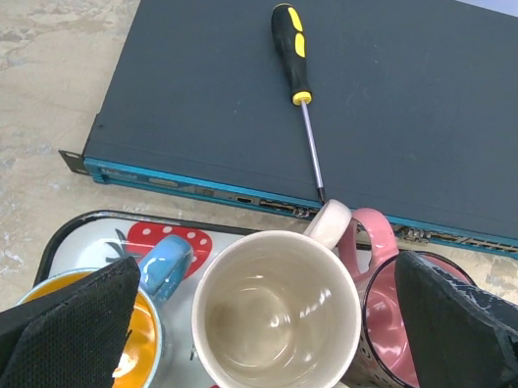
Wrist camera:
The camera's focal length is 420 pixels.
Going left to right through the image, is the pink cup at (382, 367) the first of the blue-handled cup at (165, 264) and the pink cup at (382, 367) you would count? no
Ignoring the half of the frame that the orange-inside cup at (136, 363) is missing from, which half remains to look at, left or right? left
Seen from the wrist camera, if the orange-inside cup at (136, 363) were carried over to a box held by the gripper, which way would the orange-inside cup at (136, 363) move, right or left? right
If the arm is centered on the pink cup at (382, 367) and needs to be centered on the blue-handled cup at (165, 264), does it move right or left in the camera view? left
